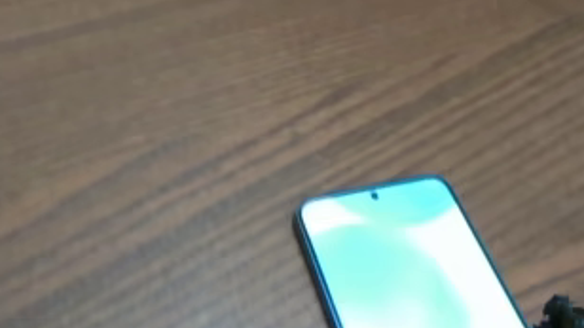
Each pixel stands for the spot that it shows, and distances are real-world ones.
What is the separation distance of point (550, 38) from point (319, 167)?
186 millimetres

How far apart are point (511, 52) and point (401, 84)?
3.14 inches

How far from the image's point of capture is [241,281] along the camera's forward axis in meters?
0.253

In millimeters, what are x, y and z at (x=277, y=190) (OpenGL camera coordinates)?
(-7, -12, -281)

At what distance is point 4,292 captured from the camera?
9.16 inches

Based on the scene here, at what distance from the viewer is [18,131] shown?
27.5 centimetres

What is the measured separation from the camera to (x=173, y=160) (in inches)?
11.07

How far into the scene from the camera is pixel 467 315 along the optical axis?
253 mm

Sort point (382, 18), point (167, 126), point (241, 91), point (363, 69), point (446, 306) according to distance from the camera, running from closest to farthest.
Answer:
point (446, 306) → point (167, 126) → point (241, 91) → point (363, 69) → point (382, 18)

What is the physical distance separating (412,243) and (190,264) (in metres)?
0.093

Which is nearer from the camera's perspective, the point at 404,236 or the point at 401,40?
the point at 404,236

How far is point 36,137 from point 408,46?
20.7cm

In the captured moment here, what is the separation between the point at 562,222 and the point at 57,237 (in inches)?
8.96

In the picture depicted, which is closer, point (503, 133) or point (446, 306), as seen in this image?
point (446, 306)

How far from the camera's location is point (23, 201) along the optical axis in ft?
0.839

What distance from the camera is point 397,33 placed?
0.360 m

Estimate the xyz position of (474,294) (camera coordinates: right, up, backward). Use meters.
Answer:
(0.074, -0.053, -0.259)

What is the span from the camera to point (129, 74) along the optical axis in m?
0.307

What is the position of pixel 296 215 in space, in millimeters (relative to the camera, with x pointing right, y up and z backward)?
(2, -22, -269)

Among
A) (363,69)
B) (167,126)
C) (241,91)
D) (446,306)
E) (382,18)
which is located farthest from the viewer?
(382,18)

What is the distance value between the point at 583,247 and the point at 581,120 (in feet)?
0.271

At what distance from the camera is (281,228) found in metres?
0.271

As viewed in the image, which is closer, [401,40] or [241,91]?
[241,91]
